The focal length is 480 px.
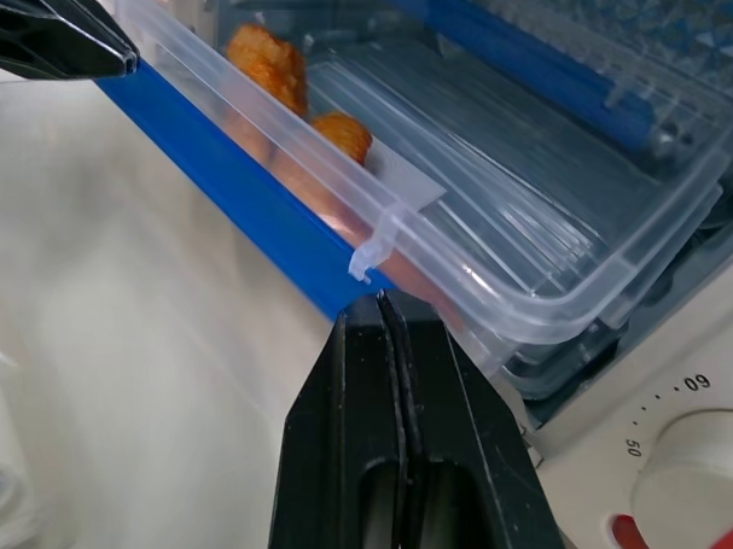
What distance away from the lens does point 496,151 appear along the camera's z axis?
0.273 meters

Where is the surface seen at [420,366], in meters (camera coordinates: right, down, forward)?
(0.008, 0.013, 0.069)

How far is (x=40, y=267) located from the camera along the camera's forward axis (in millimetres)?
196

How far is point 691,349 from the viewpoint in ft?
0.374

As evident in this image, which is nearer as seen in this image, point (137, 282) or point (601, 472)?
point (601, 472)

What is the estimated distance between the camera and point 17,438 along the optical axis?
0.487 ft

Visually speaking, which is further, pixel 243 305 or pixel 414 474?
pixel 243 305

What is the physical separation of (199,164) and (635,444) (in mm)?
144

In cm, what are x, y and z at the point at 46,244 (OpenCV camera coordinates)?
(-14.0, -1.3, 20.4)

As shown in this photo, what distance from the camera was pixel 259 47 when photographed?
0.215 metres

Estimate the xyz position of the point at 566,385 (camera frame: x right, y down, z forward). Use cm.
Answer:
(6.2, 3.4, 14.8)

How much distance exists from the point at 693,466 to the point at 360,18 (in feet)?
0.939

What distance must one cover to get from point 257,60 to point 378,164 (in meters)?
0.074

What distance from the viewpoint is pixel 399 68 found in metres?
0.310

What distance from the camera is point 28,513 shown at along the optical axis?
13.5 centimetres

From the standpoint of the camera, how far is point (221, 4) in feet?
0.787

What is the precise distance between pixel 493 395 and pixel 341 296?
0.052 meters

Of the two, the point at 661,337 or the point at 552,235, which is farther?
the point at 552,235

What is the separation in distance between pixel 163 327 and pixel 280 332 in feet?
0.155

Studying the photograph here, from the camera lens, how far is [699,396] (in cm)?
11.5

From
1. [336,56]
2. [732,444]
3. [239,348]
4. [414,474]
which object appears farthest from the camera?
[336,56]

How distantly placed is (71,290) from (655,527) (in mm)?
216

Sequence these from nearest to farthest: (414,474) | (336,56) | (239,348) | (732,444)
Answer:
(414,474)
(732,444)
(239,348)
(336,56)
